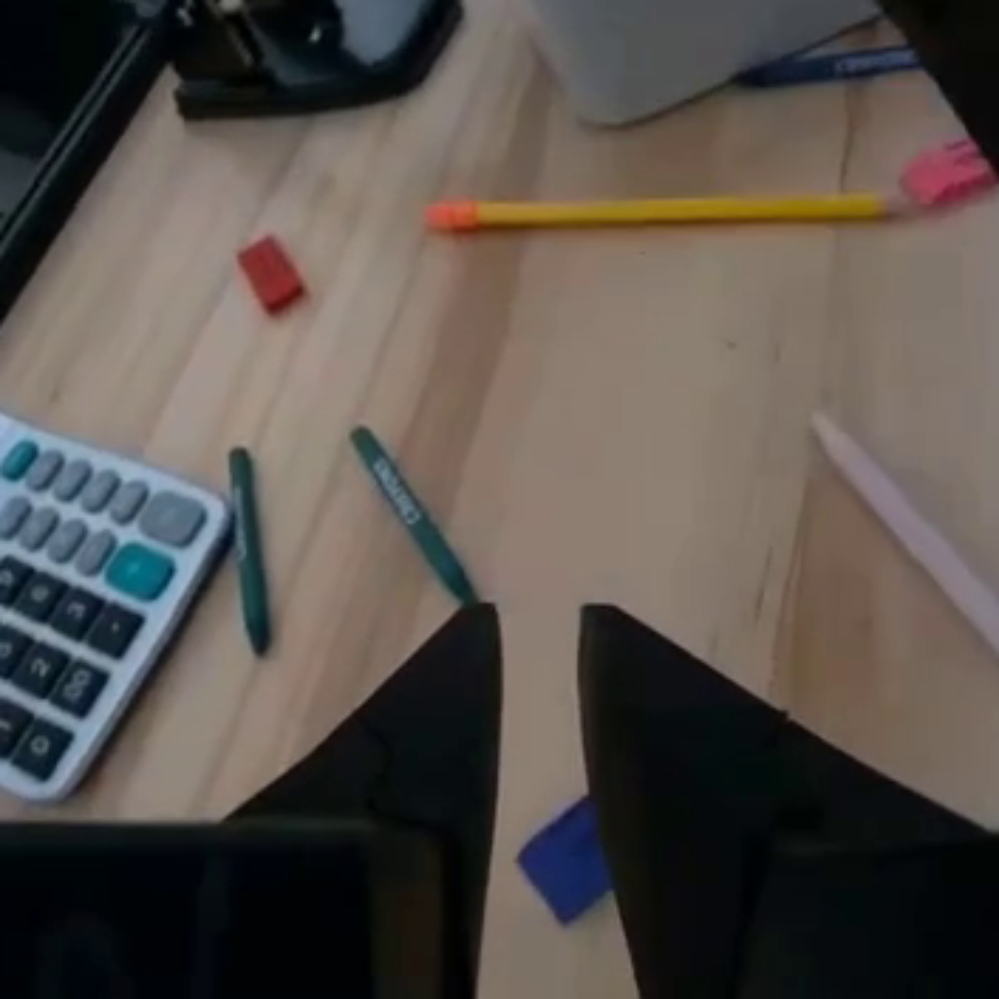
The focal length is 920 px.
**Question:** In which direction and by how much should the end effector translate sideways to align with the blue eraser @ 561,856? Answer in a sentence.
**Answer:** Centering the tool tip on the blue eraser @ 561,856 calls for a sideways translation of 1.3 centimeters to the right.

**Question:** What move in the gripper's own frame would carry the fingertips to the red eraser @ 267,261? Answer in a sentence.
**Answer:** The TCP reaches the red eraser @ 267,261 after a tool-frame translation of 10.1 centimeters to the left, 1.5 centimeters up and 31.8 centimeters forward.

**Question:** What horizontal-and-vertical displacement aligns the gripper with the yellow pencil @ 459,216? Answer in a sentence.
**Answer:** You point straight at the yellow pencil @ 459,216 after moving 1.6 centimeters to the left and 3.5 centimeters up.

**Question:** How far ahead of your fingertips is the yellow pencil @ 459,216, counting only the way the gripper faces? Answer in a sentence.
**Answer:** The approach depth from the fingertips to the yellow pencil @ 459,216 is about 29.7 centimeters.

**Question:** How far in front of the tool tip does the blue eraser @ 561,856 sit along the approach axis, ignoring sideways offset? Answer in a sentence.
**Answer:** The forward distance from the fingertips along the tool axis to the blue eraser @ 561,856 is 9.3 centimeters.

**Question:** What's the gripper-frame vertical offset between the gripper's line and the blue eraser @ 561,856? Answer in a sentence.
**Answer:** For the arm to point straight at the blue eraser @ 561,856, its up/down shift in the gripper's own frame is 11.1 centimeters down.

